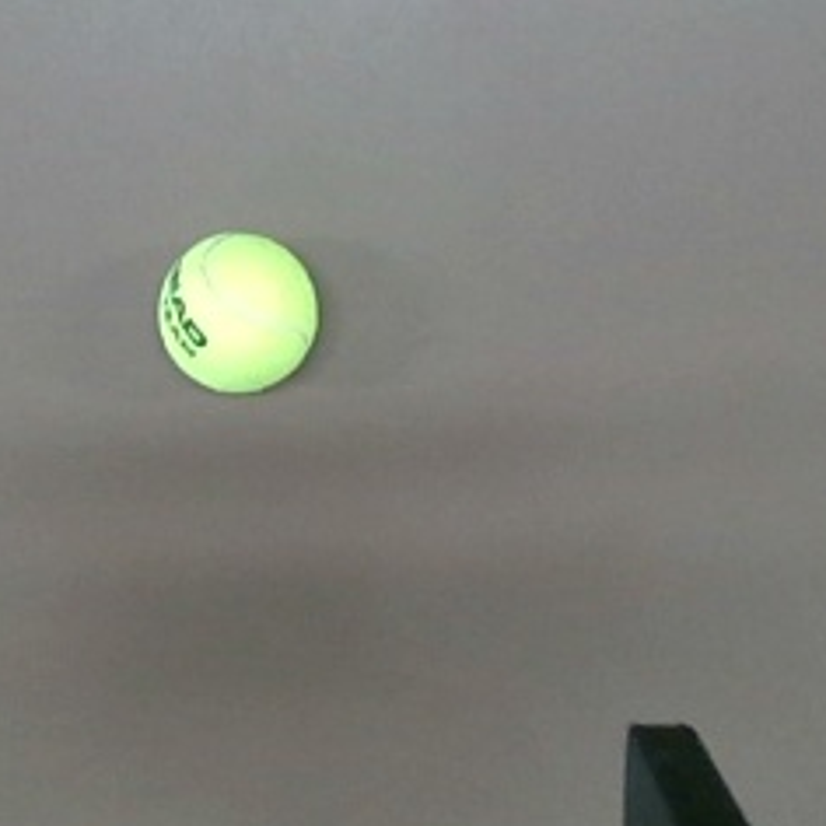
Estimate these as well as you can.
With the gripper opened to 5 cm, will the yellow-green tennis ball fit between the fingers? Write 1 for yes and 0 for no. 0
